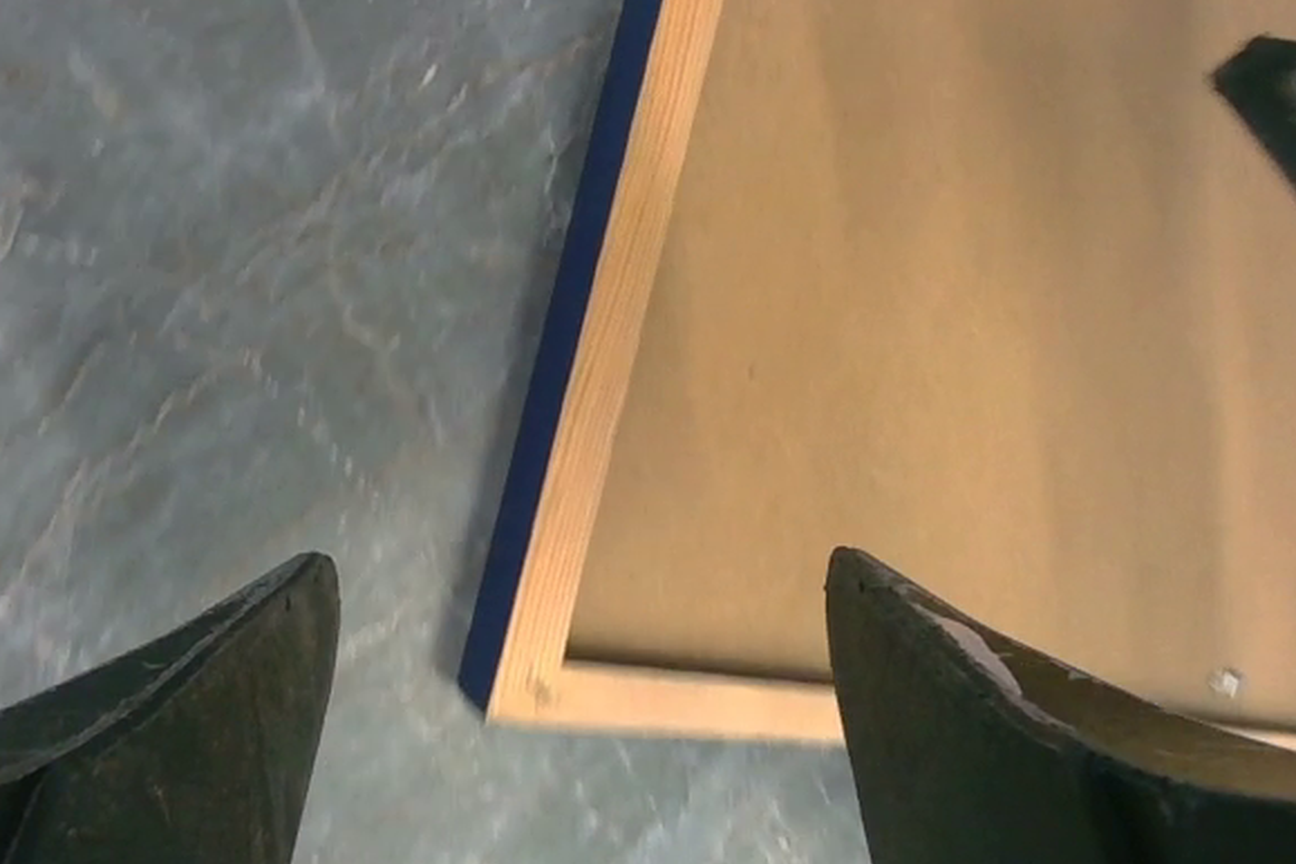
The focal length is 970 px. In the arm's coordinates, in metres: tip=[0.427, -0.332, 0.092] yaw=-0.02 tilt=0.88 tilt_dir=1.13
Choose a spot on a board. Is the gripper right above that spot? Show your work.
Board: pixel (968, 330)
Where the gripper would land: (421, 505)
Error right in the image: about 0.166 m
Error up in the image: about 0.042 m
Image right, in the arm's axes = (cos(yaw), sin(yaw)) = (cos(-0.02), sin(-0.02)) = (1.000, -0.020)
Image up, in the arm's axes = (-sin(yaw), cos(yaw)) = (0.020, 1.000)
Move = error right * image right + error up * image up = 0.166 * (1.000, -0.020) + 0.042 * (0.020, 1.000) = (0.167, 0.039) m
Goal = tip + move = (0.427, -0.332) + (0.167, 0.039) = (0.594, -0.293) m
Distance to move = sqrt(0.167^2 + 0.039^2) = 0.171 m
Lined up (within 0.02 m)? 0.171 >= 0.02, so no
